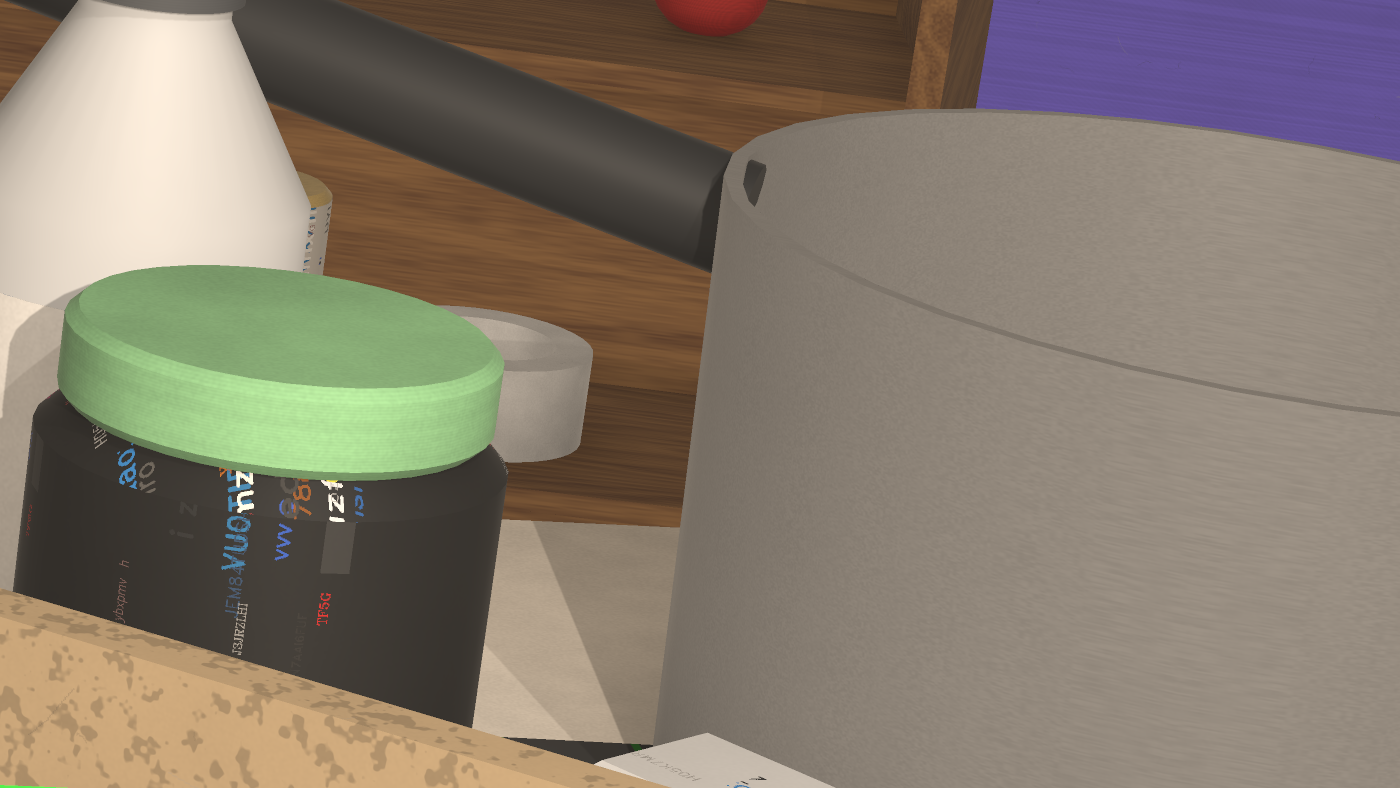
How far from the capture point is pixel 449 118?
36.29 inches

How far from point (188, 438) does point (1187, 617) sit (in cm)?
16.6

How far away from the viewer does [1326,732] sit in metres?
0.832

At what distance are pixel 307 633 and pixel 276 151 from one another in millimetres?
109

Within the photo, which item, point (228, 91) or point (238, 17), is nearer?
point (228, 91)

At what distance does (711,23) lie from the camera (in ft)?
8.375

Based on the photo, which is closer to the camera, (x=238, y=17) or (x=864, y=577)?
(x=864, y=577)

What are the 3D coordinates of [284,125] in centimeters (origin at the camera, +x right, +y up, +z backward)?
(-21.9, 14.1, -269.3)

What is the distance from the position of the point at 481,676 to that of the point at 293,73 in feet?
0.427

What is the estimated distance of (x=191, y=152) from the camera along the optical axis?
0.849 metres

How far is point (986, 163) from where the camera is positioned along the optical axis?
39.12 inches

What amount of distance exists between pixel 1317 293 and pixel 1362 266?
0.034 feet

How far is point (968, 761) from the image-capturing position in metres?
0.847

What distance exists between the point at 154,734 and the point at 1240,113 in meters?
2.557

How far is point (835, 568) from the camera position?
0.859 meters

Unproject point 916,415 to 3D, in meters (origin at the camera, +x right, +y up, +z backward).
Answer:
(0.036, -0.004, -0.842)

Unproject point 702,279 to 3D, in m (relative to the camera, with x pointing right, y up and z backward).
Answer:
(0.001, 0.061, -2.729)

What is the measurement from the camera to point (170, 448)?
78.6 centimetres

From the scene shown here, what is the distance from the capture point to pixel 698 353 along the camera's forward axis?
107.90 inches
